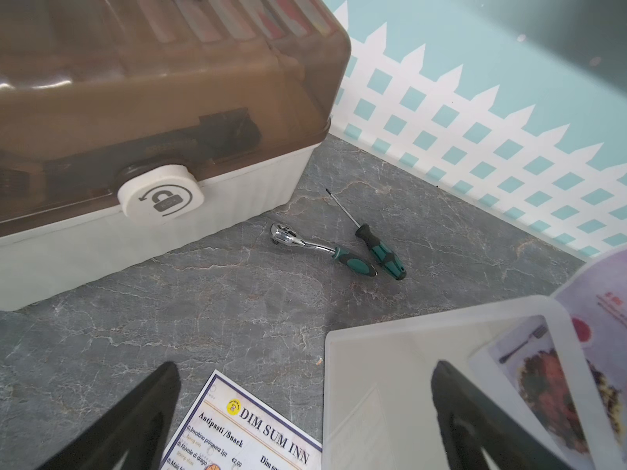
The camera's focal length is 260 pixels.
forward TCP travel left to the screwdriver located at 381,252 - 0.25 m.
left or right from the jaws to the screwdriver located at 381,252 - Right.
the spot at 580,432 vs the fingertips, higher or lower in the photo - Lower.
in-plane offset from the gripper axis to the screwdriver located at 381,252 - 0.11 m right / 0.10 m down.
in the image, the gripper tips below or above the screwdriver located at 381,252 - Below.
